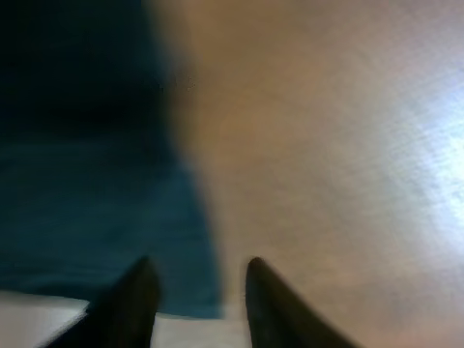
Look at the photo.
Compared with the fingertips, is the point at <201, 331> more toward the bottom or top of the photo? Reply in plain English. The point at <201, 331> is closer to the bottom edge than the fingertips.
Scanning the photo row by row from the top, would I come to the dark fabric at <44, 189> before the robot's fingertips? Yes.
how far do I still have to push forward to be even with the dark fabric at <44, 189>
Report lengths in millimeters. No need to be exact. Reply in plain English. The forward offset of the dark fabric at <44, 189> from the gripper's fingertips along the gripper's pointing direction is 78 mm.
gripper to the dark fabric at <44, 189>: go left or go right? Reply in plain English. In this image, the dark fabric at <44, 189> sits on the gripper's left.
